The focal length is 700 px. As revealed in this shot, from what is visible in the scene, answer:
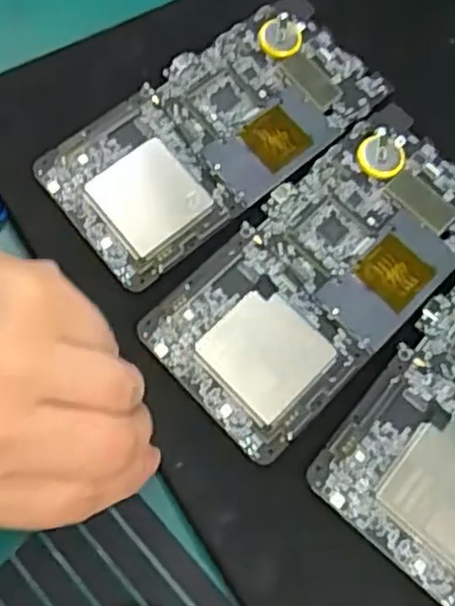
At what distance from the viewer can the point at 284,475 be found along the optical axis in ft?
0.89

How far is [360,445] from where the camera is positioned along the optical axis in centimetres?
27.3

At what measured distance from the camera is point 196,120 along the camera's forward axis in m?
0.30

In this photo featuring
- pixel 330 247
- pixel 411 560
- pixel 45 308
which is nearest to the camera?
pixel 45 308

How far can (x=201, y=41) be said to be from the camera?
12.38 inches

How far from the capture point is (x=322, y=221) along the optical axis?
297 millimetres

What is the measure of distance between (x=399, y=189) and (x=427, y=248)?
2.9 cm

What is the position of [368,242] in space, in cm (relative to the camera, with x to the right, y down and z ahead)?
(5.8, -2.6, 29.5)

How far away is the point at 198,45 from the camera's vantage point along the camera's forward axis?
1.032ft

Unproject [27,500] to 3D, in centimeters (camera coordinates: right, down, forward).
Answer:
(-5.8, 5.7, 21.0)

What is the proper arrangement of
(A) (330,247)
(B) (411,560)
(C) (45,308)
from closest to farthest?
(C) (45,308) < (B) (411,560) < (A) (330,247)

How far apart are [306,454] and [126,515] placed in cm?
7.1

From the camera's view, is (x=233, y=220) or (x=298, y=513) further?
(x=233, y=220)

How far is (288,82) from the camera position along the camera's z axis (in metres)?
0.31

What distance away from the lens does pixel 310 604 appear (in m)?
0.26

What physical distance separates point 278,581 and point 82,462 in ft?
0.29

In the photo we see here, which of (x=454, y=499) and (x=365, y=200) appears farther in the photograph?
(x=365, y=200)

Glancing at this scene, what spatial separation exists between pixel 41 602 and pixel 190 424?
0.264 feet

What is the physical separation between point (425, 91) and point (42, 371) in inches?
9.56

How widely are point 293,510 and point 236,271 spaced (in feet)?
0.30

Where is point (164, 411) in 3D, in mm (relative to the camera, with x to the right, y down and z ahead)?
(-25, 41, 277)

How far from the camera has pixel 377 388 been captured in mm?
279

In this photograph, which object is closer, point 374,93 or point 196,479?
point 196,479
